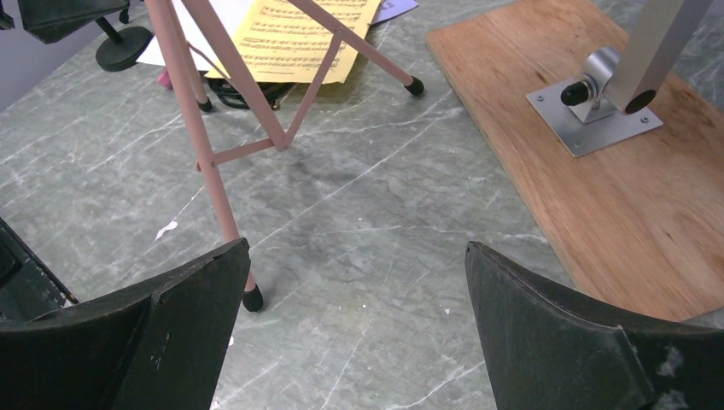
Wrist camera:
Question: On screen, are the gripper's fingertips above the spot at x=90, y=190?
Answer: No.

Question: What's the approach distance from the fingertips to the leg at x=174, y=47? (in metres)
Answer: 0.172 metres.

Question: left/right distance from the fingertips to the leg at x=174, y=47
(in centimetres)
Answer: 13.4 centimetres to the left.

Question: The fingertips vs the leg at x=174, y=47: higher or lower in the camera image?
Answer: Lower.

